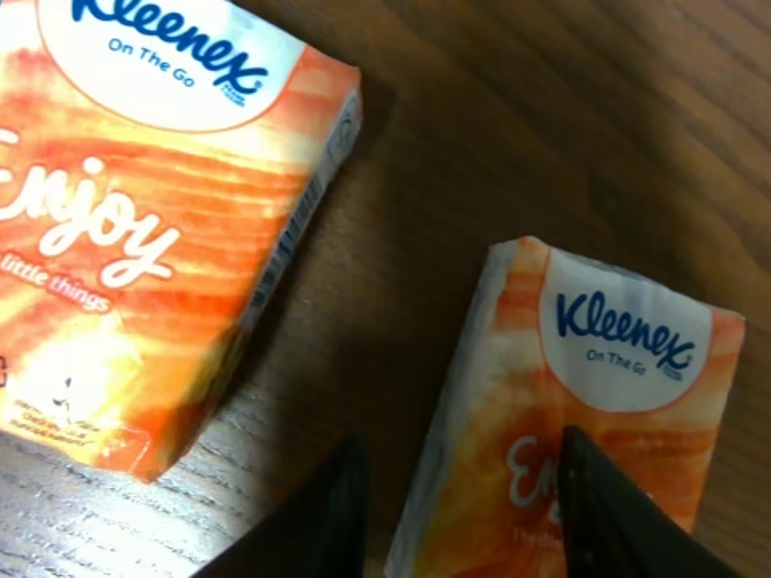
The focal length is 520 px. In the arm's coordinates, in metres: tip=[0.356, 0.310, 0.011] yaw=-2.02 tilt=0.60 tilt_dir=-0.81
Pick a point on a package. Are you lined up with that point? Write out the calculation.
Package: at (153, 121)
Going straight down, the gripper lands at: (452, 478)
Error right in the picture ~ -0.049 m
Error up in the picture ~ 0.056 m
Picture right, in the arm's axes = (cos(yaw), sin(yaw)) = (cos(-2.02), sin(-2.02)) = (-0.434, -0.901)
Picture up, in the arm's axes = (-sin(yaw), cos(yaw)) = (0.901, -0.434)
Move = error right * picture right + error up * picture up = -0.049 * (-0.434, -0.901) + 0.056 * (0.901, -0.434) = (0.072, 0.020) m
Goal = tip + move = (0.356, 0.310) + (0.072, 0.020) = (0.428, 0.330) m
Length of the move = sqrt(0.072**2 + 0.020**2) = 0.075 m
Lined up (within 0.02 m)? 0.075 >= 0.02, so no
